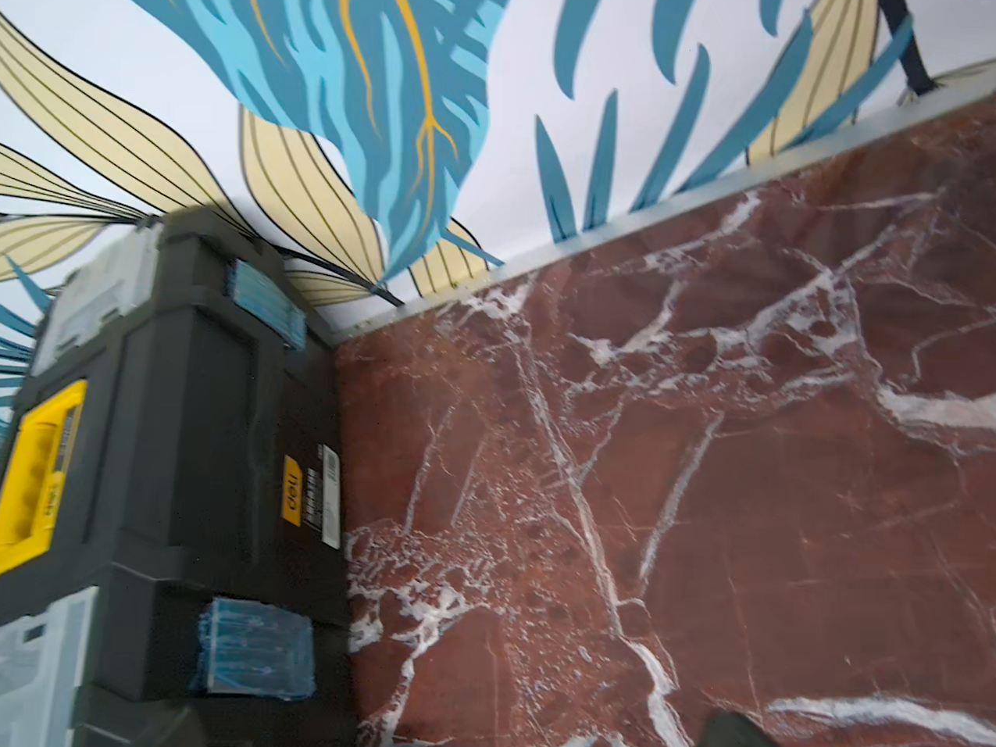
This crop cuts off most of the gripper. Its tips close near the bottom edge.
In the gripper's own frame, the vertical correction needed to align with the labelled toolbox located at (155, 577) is 4 inches down.
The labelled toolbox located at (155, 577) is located 9 inches from the end effector's fingertips.
